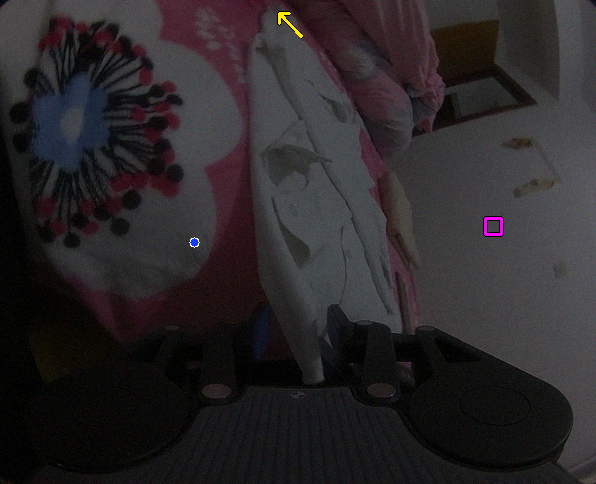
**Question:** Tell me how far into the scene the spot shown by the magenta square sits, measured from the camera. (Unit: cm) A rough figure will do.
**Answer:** 147

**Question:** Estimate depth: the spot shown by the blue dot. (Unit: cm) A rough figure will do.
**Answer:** 16

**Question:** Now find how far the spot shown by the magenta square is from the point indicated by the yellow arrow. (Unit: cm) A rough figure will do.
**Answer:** 172

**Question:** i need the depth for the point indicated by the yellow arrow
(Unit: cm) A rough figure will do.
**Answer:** 35

